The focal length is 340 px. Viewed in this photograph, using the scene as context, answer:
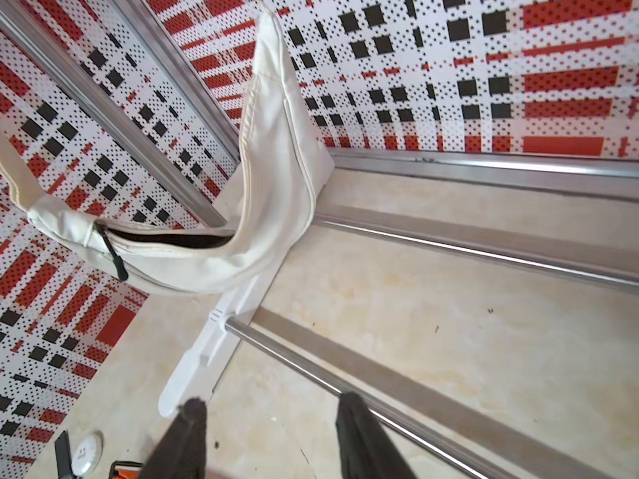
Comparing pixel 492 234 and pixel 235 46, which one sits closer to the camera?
pixel 492 234

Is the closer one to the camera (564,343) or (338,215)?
(564,343)

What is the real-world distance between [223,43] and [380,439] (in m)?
0.551

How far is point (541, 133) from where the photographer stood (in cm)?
41.5

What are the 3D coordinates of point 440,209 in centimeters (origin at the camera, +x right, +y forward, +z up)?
(13.4, 41.3, 3.3)

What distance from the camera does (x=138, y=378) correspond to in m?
0.460

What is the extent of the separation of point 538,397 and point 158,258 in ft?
1.019

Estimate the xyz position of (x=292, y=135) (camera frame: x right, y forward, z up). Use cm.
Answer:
(-2.5, 30.0, 8.7)

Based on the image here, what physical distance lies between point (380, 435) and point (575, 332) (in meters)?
0.291

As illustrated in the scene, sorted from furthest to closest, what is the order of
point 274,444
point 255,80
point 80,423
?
point 80,423
point 274,444
point 255,80

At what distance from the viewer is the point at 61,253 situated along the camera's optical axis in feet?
1.598

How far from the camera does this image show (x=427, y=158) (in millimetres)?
486

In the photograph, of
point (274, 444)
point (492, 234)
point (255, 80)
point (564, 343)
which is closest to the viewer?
point (255, 80)

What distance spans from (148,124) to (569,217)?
596 mm

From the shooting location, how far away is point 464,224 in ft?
1.279

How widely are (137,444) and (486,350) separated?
41.1 cm

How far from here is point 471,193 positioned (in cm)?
41.0

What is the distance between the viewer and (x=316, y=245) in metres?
0.457

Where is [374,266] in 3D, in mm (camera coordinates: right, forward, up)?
(60, 407, -29)

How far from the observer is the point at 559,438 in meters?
0.272

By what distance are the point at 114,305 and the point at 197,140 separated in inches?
13.16

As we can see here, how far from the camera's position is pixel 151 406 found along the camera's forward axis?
0.425 meters
